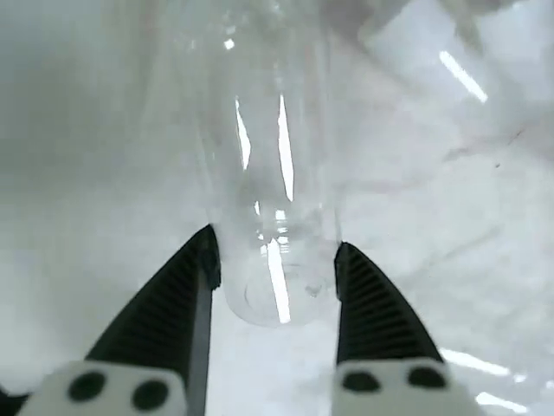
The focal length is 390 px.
The spot at pixel (101,91) — depth?
Options: 0.145m | 0.239m
0.145m
Tell me which of the spot at pixel (365,32) and the spot at pixel (197,271) is more distant from the lens.
Options: the spot at pixel (197,271) | the spot at pixel (365,32)
the spot at pixel (365,32)
Between the spot at pixel (429,42) and the spot at pixel (430,251), which is at greater depth?
Options: the spot at pixel (430,251) | the spot at pixel (429,42)
the spot at pixel (430,251)
Is the spot at pixel (151,81) in excess of 0.3m from the lens?
Options: No | Yes
No
What's the range from the camera to the spot at pixel (196,143)?
Options: 0.151m | 0.245m
0.151m
Quick check: how far is the spot at pixel (197,271) from the spot at pixel (429,42)?
Options: 0.109m | 0.155m
0.109m
Find the real distance, not the image one, between the spot at pixel (101,91) and the spot at pixel (365,32).
Options: 0.025m | 0.050m | 0.190m | 0.097m
0.097m
